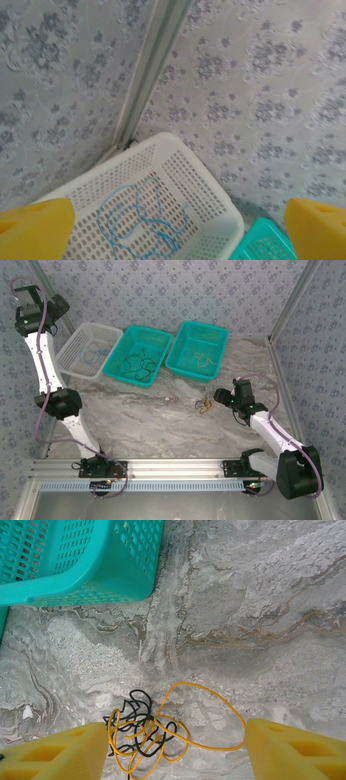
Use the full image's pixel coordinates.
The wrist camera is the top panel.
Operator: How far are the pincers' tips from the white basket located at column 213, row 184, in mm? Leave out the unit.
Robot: 369
